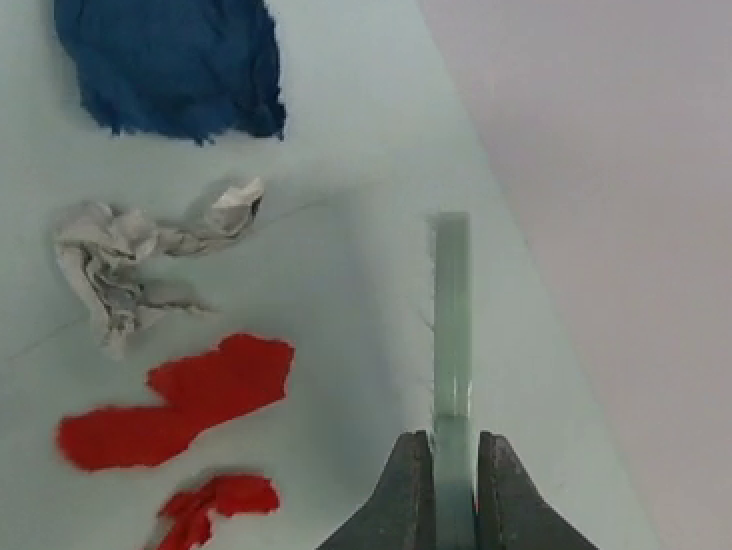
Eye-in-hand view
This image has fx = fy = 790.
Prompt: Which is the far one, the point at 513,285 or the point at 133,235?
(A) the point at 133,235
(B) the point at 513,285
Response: B

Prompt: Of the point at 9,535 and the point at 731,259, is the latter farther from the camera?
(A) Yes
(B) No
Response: A

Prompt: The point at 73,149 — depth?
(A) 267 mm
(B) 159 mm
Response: A

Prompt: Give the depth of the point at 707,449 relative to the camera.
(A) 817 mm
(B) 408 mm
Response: B

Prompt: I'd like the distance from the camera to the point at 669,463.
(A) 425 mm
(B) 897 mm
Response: A

